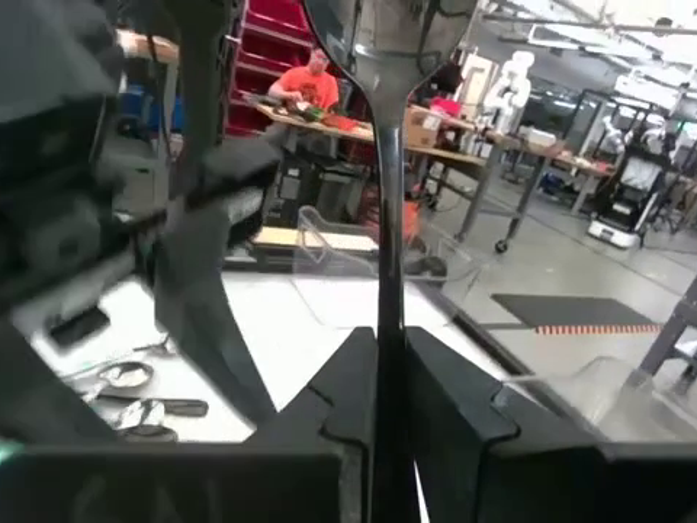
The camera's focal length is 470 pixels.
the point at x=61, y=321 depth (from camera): 0.16 meters.
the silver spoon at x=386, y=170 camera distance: 0.10 meters.
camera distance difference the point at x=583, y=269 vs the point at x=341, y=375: 4.30 meters.
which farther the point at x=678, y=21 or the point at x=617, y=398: The point at x=678, y=21.
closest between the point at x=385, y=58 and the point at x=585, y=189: The point at x=385, y=58.
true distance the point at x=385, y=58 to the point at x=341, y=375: 0.07 meters.
